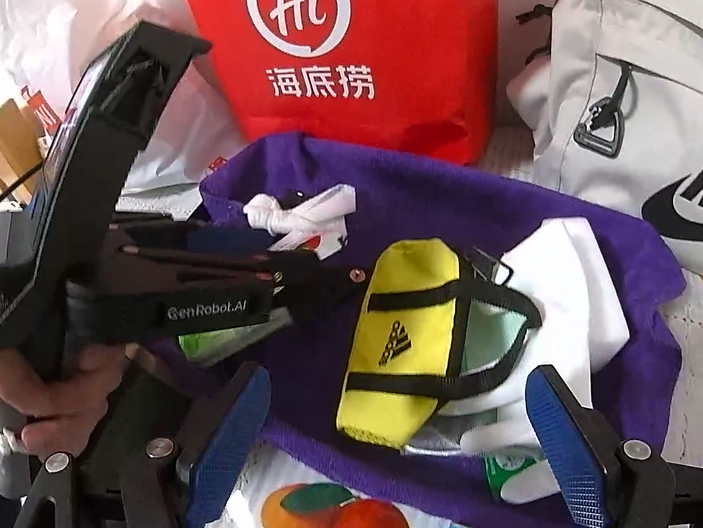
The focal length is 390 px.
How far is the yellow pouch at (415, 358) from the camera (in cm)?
19.0
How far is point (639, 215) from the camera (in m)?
0.23
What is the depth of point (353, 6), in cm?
20.9
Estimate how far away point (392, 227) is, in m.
0.29
